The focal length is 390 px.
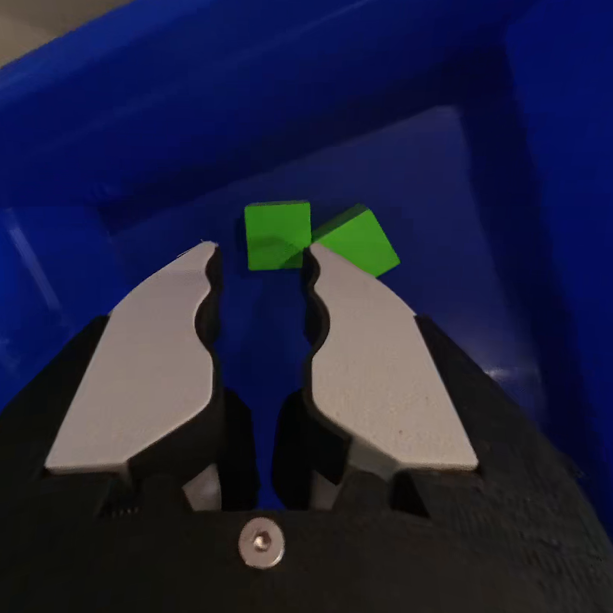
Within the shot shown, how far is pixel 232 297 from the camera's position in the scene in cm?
18.1

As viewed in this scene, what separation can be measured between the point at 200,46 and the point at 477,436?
9.0cm

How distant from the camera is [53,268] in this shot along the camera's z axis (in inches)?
5.05

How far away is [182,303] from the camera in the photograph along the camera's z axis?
95 millimetres

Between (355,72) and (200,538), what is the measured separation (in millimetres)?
134

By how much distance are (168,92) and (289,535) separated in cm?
9.3

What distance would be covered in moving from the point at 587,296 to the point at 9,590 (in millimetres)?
203

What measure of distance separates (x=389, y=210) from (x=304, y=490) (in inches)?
5.86

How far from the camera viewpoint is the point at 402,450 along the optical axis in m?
0.07

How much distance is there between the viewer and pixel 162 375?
77 millimetres

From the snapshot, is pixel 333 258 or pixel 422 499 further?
pixel 333 258

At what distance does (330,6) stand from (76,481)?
0.10 m

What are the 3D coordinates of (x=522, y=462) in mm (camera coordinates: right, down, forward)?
(34, 24, 69)

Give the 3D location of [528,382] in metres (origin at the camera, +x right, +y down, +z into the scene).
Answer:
(0.104, 0.035, 0.203)

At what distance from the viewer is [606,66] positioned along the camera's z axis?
123 millimetres

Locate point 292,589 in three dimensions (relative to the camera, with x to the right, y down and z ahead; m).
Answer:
(-0.002, 0.033, 0.048)

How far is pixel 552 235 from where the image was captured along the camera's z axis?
179 millimetres

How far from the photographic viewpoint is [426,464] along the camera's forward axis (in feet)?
0.22

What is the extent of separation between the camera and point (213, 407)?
7.2 cm
